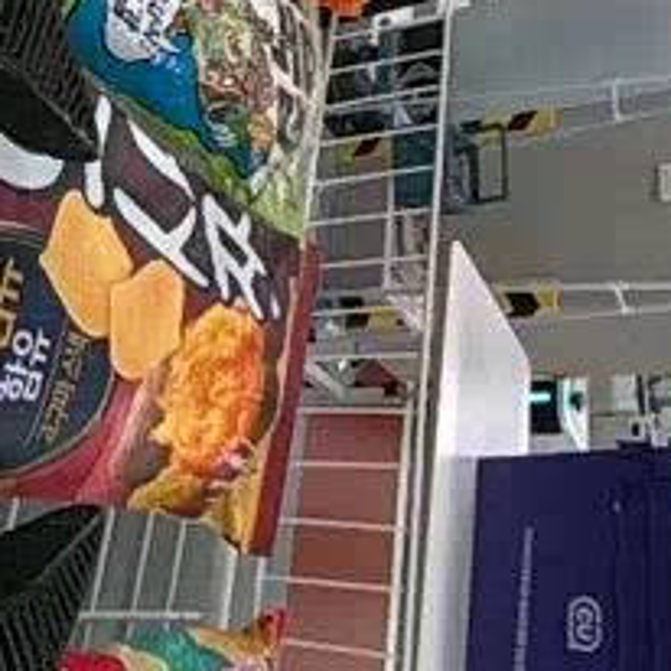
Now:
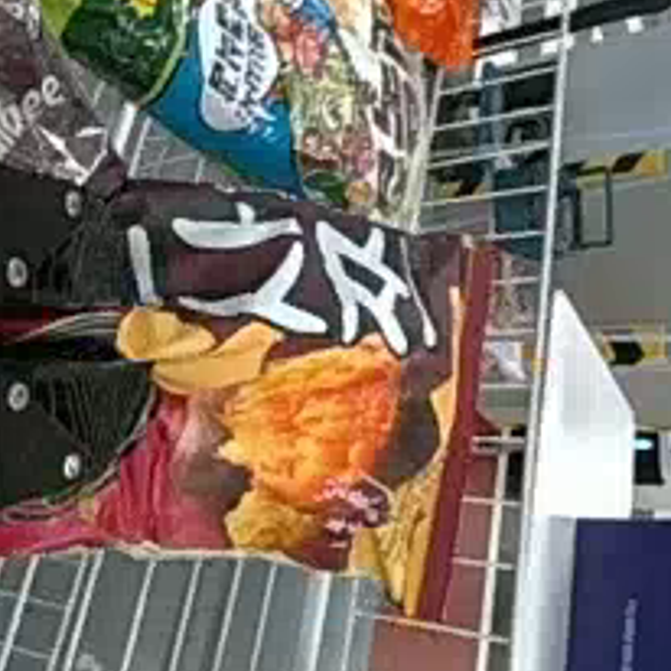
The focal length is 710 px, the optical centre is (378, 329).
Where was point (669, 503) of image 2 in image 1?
[564, 446]
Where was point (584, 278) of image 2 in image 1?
[482, 231]
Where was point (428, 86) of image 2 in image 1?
[323, 30]
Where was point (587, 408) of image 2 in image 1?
[484, 356]
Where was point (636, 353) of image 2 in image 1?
[532, 304]
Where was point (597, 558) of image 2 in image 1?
[496, 491]
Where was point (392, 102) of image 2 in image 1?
[289, 41]
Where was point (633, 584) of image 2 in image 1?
[528, 513]
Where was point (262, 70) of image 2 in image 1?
[164, 2]
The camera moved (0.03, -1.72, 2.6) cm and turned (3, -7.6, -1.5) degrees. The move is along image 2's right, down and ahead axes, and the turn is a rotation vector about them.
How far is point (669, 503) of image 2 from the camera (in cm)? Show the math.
In image 1: (564, 446)
Lens distortion: small
Without the rotation = (564, 446) rotated by (-3, 7.6, 1.5) degrees = (668, 497)
Parallax in y = 497 - 503 = -6 px, too small to triangulate
Estimated depth: about 315.0 cm
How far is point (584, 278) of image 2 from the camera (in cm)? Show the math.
In image 1: (482, 231)
Lens distortion: small
Without the rotation = (482, 231) rotated by (-3, 7.6, 1.5) degrees = (582, 270)
Parallax in y = 270 - 278 = -8 px, too small to triangulate
Estimated depth: about 224.4 cm
